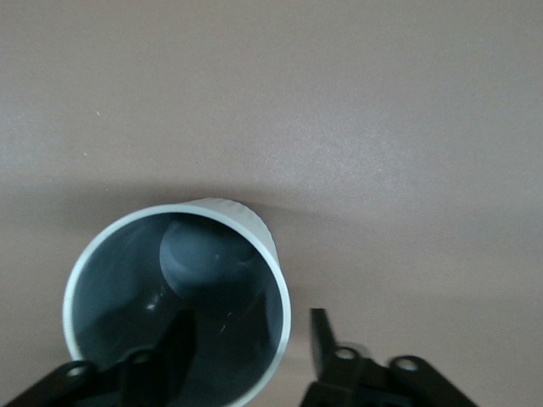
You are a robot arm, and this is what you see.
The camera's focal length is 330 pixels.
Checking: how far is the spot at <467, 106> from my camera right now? Around 20.4 cm
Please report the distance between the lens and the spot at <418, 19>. Around 20.1 cm
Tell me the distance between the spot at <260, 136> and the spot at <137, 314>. Around 12.2 cm
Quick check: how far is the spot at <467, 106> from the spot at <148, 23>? Around 20.4 cm
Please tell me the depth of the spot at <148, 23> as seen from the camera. Around 19.9 cm
